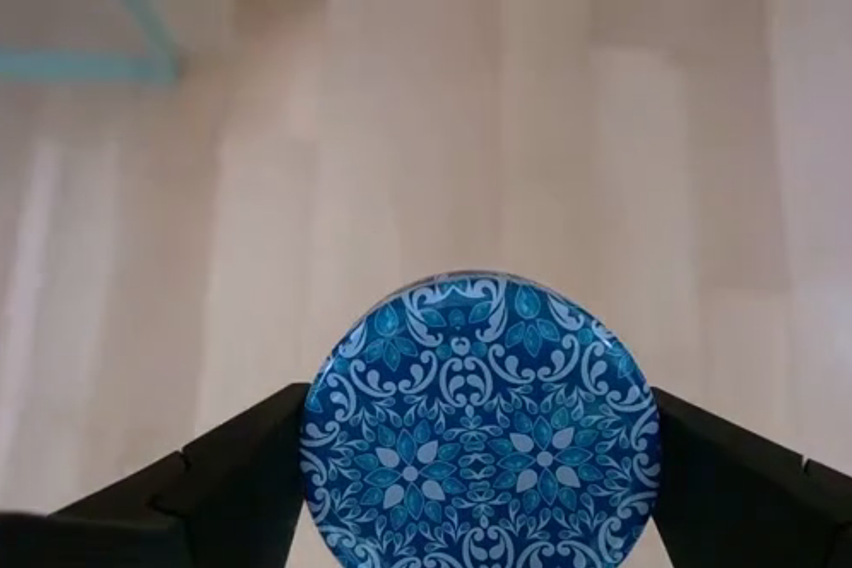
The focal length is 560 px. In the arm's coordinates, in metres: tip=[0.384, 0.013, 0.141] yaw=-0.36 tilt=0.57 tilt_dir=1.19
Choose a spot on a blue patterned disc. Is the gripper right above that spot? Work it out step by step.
Blue patterned disc: pixel (479, 447)
Spot straight below the gripper: (470, 410)
Gap right in the image ~ 0.001 m
Gap up in the image ~ -0.007 m
Image right, in the arm's axes = (cos(yaw), sin(yaw)) = (cos(-0.36), sin(-0.36)) = (0.936, -0.352)
Image up, in the arm's axes = (-sin(yaw), cos(yaw)) = (0.352, 0.936)
Move = gap right * image right + gap up * image up = 0.001 * (0.936, -0.352) + (-0.007) * (0.352, 0.936) = (-0.002, -0.007) m
New position = tip + move = (0.384, 0.013) + (-0.002, -0.007) = (0.382, 0.006) m
Length of the move = sqrt((-0.002)**2 + (-0.007)**2) = 0.007 m
Lined up (within 0.02 m)? 0.007 < 0.02, so yes
